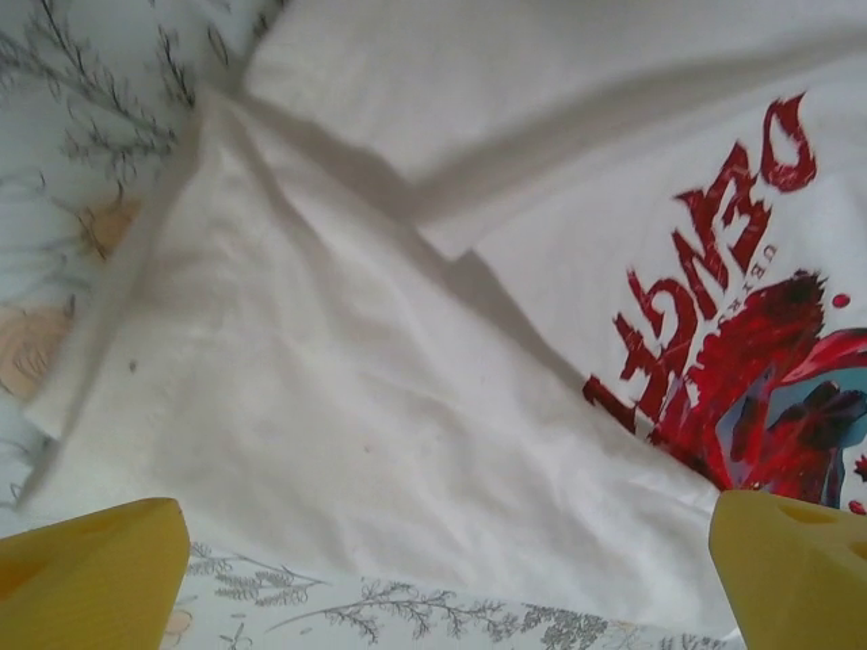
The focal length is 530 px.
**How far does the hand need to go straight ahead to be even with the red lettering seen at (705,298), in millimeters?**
149 mm

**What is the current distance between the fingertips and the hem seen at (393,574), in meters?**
0.142 m

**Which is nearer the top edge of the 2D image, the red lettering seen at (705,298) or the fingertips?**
The red lettering seen at (705,298)

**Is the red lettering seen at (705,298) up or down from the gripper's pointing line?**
Down

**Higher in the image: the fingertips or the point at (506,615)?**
The fingertips

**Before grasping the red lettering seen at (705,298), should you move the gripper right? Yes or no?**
Yes

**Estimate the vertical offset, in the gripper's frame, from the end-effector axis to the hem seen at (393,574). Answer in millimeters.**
Down 115 mm

